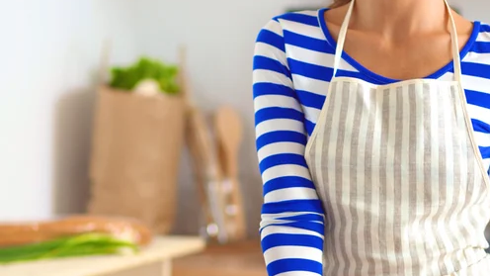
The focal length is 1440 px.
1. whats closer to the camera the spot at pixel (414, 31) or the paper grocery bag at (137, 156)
The spot at pixel (414, 31)
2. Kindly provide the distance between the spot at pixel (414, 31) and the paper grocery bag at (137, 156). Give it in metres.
Roughly 1.80 m
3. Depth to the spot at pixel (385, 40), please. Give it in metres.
Roughly 2.18 m
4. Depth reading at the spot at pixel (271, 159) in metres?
Roughly 2.14 m
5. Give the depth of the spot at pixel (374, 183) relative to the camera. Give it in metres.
Roughly 2.15 m
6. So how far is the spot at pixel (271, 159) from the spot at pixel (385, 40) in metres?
Roughly 0.25 m
